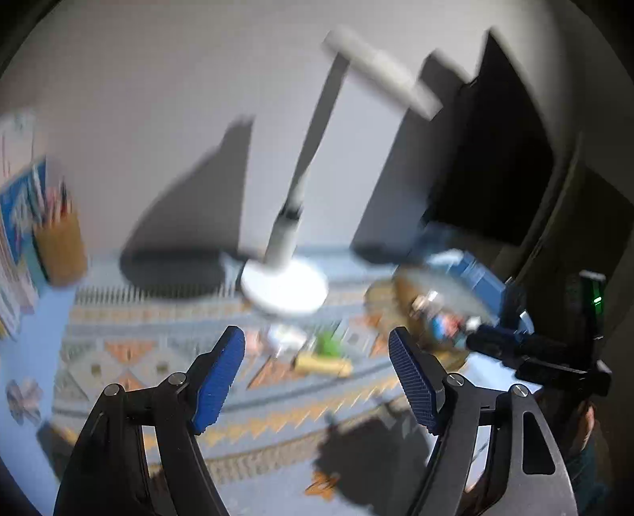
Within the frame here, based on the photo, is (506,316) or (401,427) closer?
(401,427)

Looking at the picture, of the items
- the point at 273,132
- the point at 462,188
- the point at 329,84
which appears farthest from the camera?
the point at 462,188

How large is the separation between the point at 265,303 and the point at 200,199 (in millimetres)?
210

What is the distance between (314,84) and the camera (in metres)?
0.34

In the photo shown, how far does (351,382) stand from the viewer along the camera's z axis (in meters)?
0.31

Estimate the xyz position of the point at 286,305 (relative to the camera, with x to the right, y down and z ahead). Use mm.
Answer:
(-49, 76, 383)

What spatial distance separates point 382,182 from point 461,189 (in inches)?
7.68

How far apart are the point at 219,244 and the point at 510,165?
82.3 centimetres

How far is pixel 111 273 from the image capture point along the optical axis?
0.32 m

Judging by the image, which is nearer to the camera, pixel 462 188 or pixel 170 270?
pixel 170 270

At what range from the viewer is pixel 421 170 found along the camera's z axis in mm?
545

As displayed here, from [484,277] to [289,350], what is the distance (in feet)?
2.15

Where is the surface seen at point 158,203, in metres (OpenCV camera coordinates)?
(-0.267, -0.094, 0.346)

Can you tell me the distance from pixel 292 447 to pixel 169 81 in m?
0.51

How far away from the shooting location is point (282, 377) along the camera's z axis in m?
0.29

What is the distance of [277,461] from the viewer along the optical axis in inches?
7.57

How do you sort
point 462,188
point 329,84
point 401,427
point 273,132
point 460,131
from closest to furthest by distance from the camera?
point 401,427 → point 329,84 → point 273,132 → point 460,131 → point 462,188

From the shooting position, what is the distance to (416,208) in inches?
24.27

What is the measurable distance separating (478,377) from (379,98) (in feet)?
1.89

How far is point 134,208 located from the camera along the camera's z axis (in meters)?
0.33

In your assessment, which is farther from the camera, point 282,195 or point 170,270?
point 282,195

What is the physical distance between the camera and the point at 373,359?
1.172 feet

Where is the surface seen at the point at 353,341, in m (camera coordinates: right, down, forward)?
(0.060, 0.135, 0.381)
